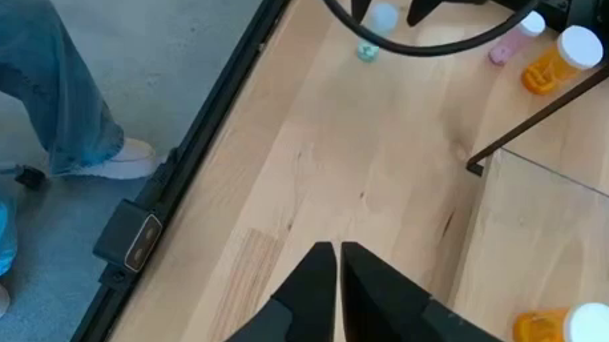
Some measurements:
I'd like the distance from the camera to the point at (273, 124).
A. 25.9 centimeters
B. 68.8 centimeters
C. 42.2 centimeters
C
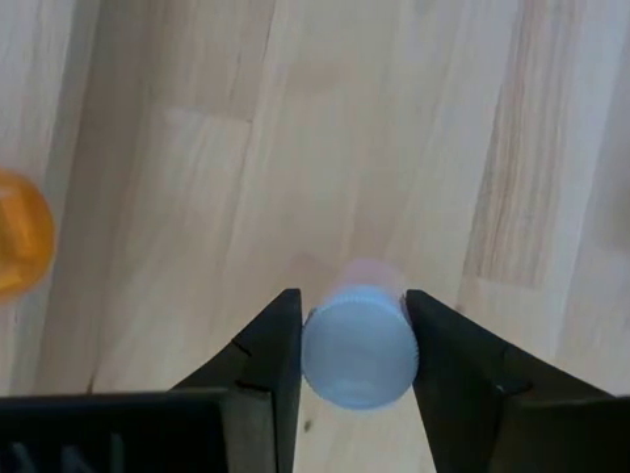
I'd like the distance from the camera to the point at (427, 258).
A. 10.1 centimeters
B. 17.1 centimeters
B
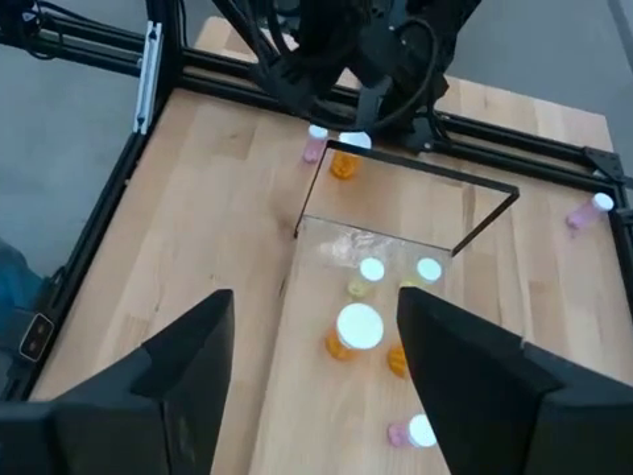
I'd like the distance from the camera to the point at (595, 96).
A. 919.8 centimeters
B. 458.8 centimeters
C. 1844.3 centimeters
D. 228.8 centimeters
D
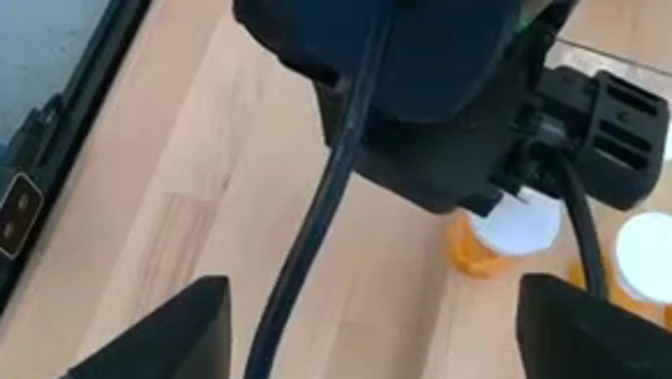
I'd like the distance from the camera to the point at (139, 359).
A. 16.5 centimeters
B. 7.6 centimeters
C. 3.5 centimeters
B
